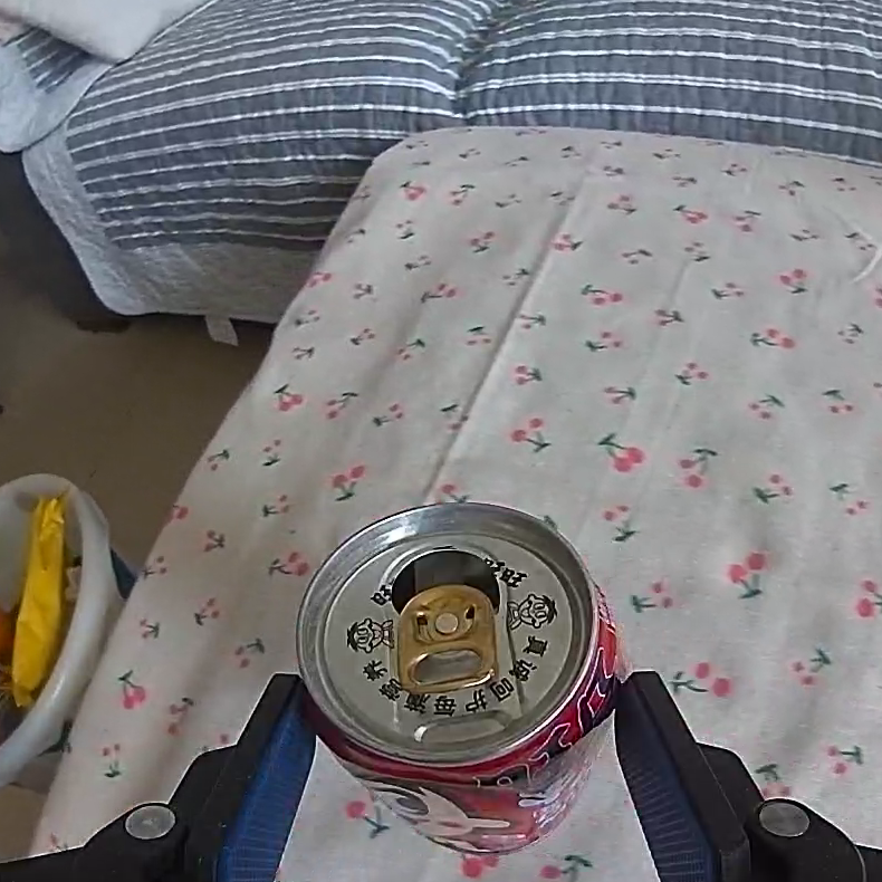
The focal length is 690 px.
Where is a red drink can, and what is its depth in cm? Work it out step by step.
Location: (460, 653)
Edge pixels: (362, 780), (572, 548)
Size in the image = √((572 - 362)² + (780 - 548)²) = 313 px
Actual size ≈ 4.9 cm
Depth = focal length × actual size / size in the image = 690 × 4.9 / 313 = 10.8 cm
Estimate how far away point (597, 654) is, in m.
0.10
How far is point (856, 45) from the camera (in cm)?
30.3
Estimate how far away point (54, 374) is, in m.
0.94
